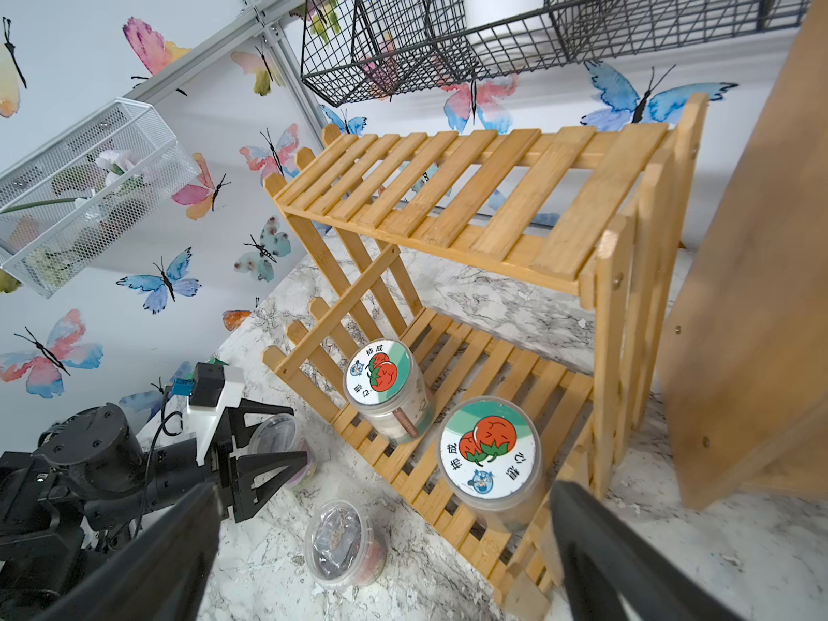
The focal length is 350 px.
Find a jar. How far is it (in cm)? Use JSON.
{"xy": [489, 460], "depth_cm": 27.7}
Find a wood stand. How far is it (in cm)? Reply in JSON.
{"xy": [603, 257], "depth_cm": 12.8}
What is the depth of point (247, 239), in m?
0.790
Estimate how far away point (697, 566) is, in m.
0.270
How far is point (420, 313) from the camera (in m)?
0.524
